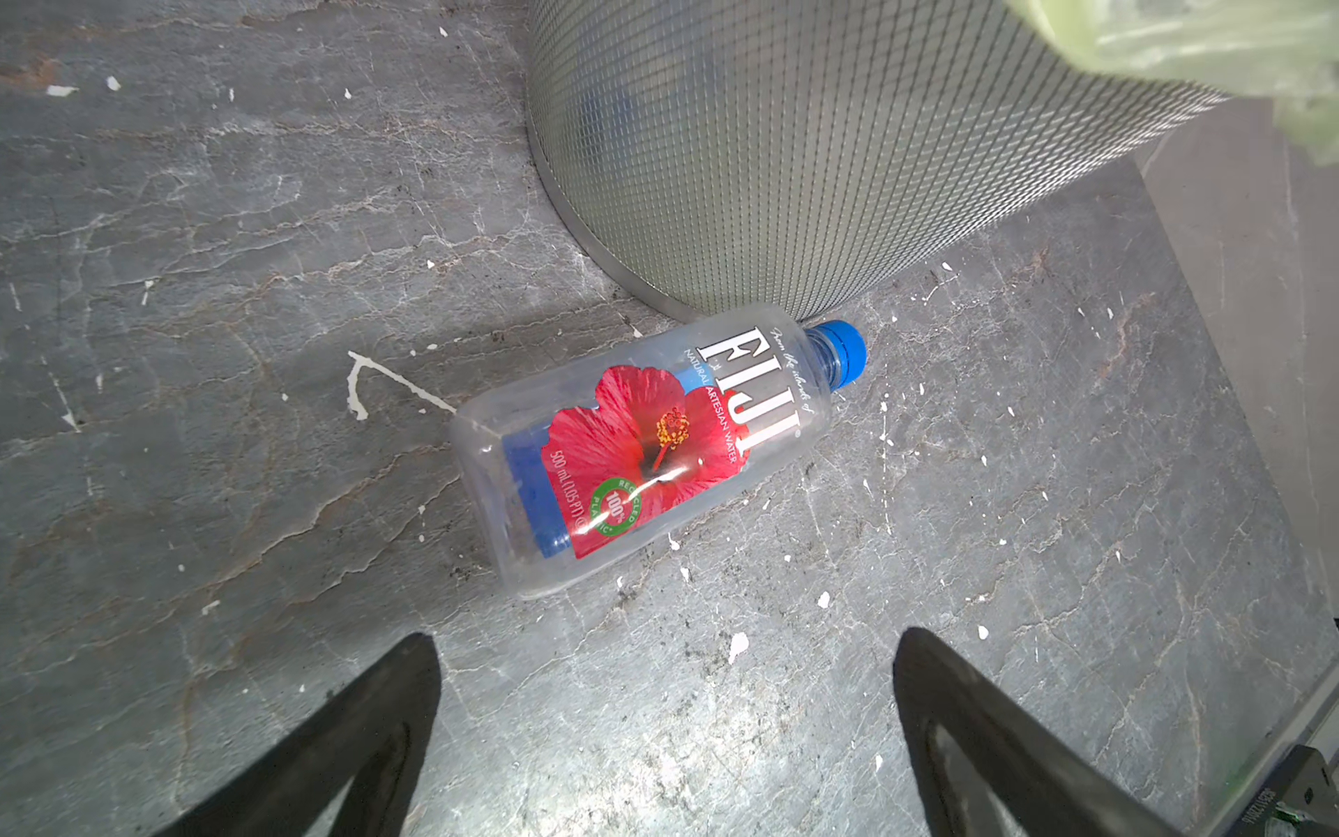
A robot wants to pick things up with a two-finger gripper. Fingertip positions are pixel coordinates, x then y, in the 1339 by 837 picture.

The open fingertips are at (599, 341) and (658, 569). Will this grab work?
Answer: Yes

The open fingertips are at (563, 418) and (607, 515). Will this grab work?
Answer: No

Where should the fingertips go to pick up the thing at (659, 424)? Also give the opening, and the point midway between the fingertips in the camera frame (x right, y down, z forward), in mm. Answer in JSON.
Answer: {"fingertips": [[581, 333], [683, 566]], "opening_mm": 89, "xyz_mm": [-14, 16, 173]}

